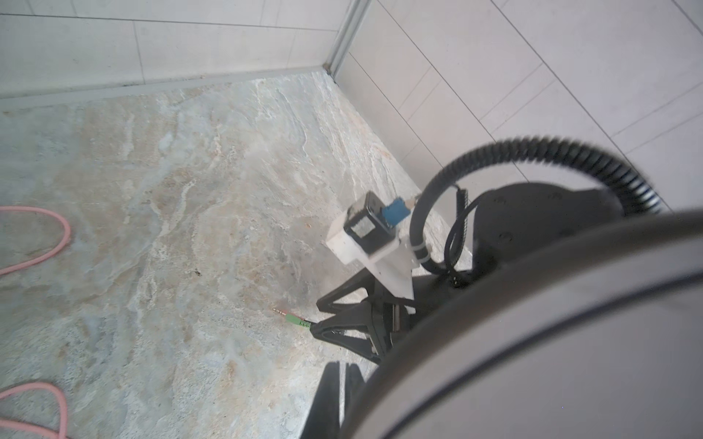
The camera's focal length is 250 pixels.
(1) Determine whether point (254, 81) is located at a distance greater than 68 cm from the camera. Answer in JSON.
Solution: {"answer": false}
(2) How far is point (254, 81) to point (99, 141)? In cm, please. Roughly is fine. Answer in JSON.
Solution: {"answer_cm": 29}
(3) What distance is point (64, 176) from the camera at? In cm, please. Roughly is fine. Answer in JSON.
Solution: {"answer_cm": 29}
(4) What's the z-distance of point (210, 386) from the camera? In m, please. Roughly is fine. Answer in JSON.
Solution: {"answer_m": 0.27}
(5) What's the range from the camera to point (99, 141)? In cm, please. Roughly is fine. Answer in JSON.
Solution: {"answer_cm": 32}
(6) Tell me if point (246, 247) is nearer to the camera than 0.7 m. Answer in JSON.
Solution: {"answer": true}
